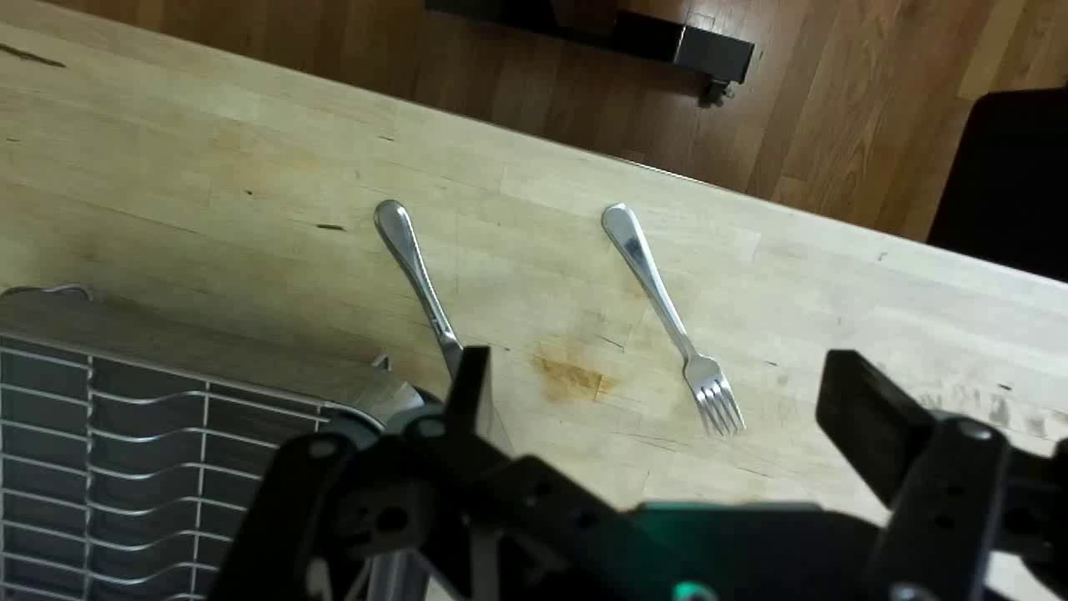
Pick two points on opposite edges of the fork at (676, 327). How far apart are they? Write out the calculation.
Real size: about 20.5 cm
Edge pixels: (613, 204), (731, 433)
Apparent size = sqrt((731 - 613)^2 + (433 - 204)^2) = 258 px
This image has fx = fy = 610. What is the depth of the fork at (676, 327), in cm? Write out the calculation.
Distance from the camera = focal length * real size / apparent size = 610 * 20.5 / 258 = 48.5 cm
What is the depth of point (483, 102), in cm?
128.0
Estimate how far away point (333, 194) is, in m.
0.466
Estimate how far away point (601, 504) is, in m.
0.088
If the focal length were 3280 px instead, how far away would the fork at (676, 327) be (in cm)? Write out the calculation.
Distance from the camera = focal length * real size / apparent size = 3280 * 20.5 / 258 = 260.6 cm
